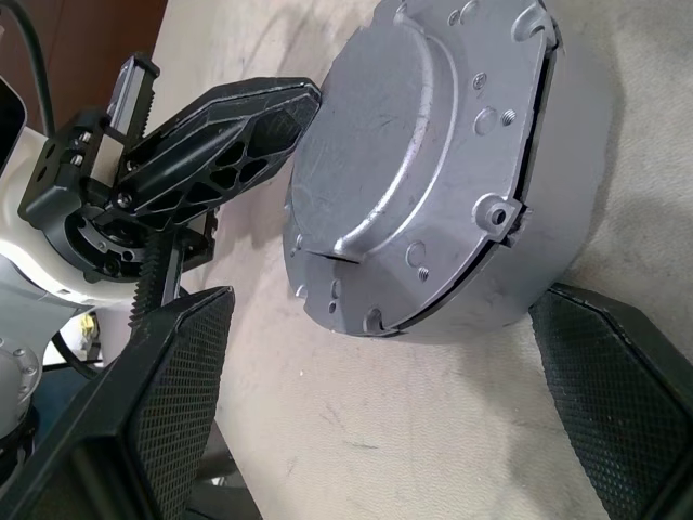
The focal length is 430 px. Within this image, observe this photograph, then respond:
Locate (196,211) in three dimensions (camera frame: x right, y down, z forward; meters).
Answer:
(-0.048, -0.016, 0.143)

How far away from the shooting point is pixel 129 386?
61 millimetres

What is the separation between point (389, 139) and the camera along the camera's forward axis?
9.3 centimetres

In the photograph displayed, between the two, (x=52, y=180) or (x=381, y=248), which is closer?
(x=381, y=248)

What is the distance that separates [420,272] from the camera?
0.083m

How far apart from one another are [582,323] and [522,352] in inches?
0.98

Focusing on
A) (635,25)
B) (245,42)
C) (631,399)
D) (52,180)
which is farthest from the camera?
(245,42)

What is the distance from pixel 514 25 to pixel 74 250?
14.6 centimetres

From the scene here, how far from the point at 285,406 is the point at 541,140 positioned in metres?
0.144

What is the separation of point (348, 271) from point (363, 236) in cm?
1.2

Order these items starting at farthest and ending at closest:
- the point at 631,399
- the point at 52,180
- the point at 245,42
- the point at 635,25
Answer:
the point at 245,42 > the point at 52,180 > the point at 635,25 > the point at 631,399

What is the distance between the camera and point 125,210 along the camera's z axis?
0.450ft

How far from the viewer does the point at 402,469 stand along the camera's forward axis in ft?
0.401

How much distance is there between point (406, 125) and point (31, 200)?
12.2cm

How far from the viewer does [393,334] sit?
0.286 ft

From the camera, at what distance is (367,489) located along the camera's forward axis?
0.132 meters

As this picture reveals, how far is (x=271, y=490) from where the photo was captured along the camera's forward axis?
17.5 centimetres

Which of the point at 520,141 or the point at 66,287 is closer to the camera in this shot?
the point at 520,141

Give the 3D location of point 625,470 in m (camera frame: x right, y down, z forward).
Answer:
(0.044, 0.033, 0.066)

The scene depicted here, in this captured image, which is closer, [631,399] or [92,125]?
[631,399]

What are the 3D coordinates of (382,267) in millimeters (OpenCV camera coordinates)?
(9, 1, 92)

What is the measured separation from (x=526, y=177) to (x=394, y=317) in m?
0.036

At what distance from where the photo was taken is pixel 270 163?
5.41 inches
